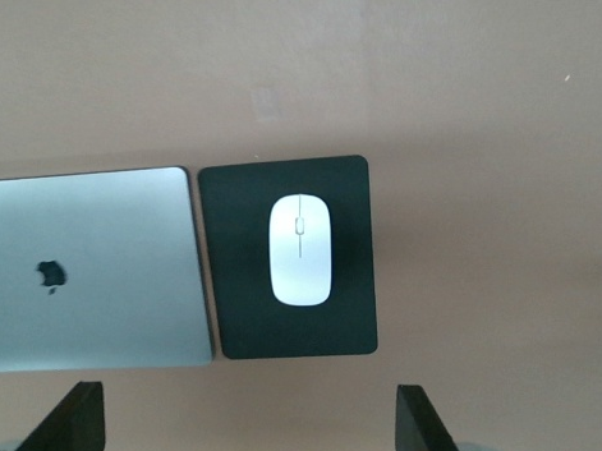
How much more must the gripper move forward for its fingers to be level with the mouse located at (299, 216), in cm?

~31.0 cm

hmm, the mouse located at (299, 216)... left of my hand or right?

right

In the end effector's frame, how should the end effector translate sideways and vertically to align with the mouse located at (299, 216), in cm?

2.6 cm to the right and 2.8 cm up

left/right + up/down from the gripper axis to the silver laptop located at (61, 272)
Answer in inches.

8.4 in to the left and 1.3 in down

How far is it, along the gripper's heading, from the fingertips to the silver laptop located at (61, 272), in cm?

~33.5 cm

